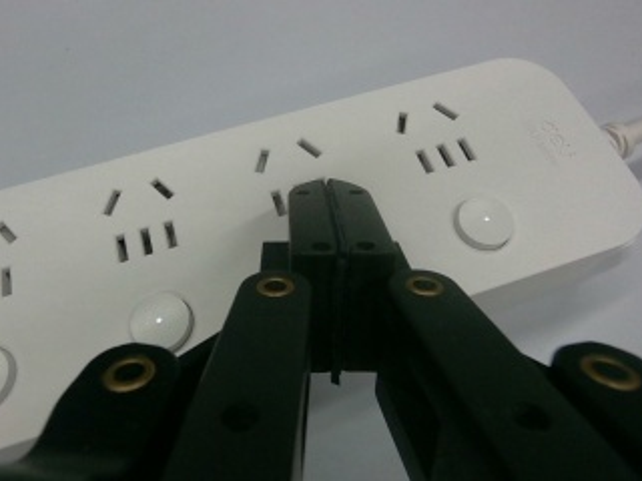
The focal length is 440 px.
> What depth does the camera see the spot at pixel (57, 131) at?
0.163 m or so.
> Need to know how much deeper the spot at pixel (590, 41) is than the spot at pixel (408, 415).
The spot at pixel (590, 41) is 0.117 m farther back.
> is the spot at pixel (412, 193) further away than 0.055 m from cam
Yes.
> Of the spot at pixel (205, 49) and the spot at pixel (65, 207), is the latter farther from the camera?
No.
